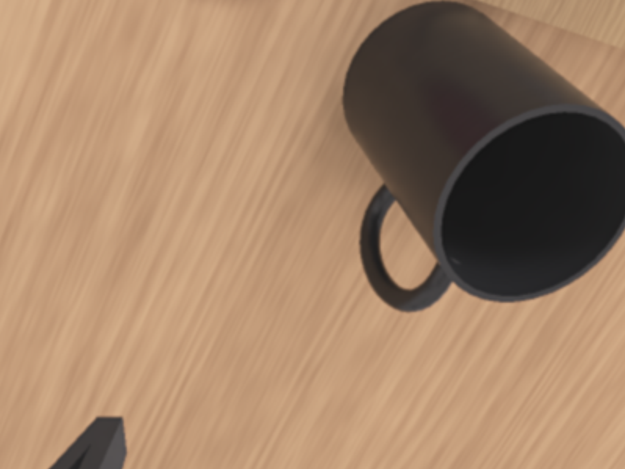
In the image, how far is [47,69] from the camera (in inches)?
14.89

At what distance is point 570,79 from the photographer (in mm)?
450

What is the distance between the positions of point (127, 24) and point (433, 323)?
242 mm

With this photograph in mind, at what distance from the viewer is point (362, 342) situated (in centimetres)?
50.7

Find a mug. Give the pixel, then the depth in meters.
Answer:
(511, 187), 0.414 meters

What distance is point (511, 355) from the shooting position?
1.789 ft

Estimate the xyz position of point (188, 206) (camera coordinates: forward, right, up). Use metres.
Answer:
(0.431, -0.058, 0.013)

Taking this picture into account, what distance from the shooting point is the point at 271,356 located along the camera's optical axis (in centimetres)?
49.5

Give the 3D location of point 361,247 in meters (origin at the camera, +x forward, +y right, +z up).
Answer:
(0.417, 0.022, -0.006)

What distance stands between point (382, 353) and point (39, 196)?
0.210 meters

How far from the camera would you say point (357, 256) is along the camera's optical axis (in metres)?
0.474

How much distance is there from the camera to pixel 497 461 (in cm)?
59.5

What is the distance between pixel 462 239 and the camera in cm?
39.1
